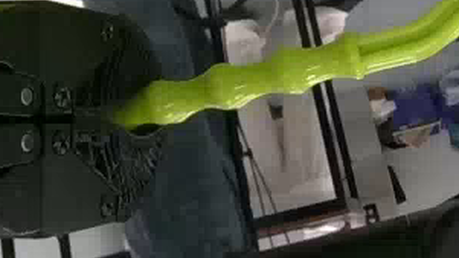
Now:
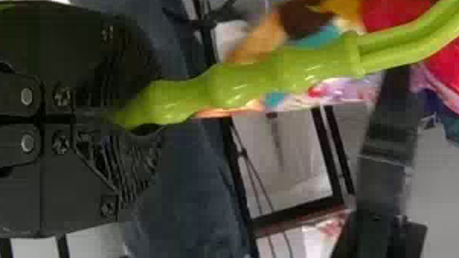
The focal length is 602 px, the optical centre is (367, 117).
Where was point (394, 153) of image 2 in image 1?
moved
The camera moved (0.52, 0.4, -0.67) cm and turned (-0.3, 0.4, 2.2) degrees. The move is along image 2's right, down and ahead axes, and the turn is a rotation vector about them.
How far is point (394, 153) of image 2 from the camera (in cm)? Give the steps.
Match in image 1: it moved, so can't triangulate
Depth ≈ 29.2 cm
